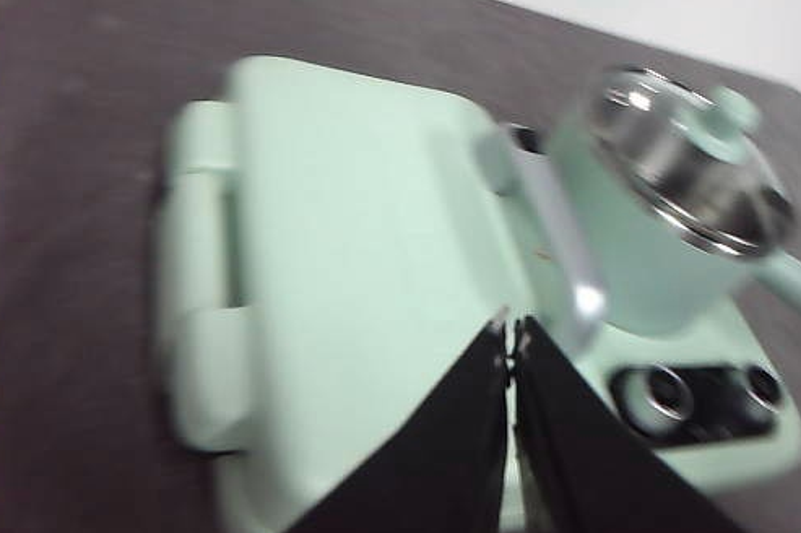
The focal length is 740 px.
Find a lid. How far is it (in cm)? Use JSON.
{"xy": [681, 147], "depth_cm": 44.0}
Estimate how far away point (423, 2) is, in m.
0.741
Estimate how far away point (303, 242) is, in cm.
32.8
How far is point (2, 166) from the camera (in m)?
0.384
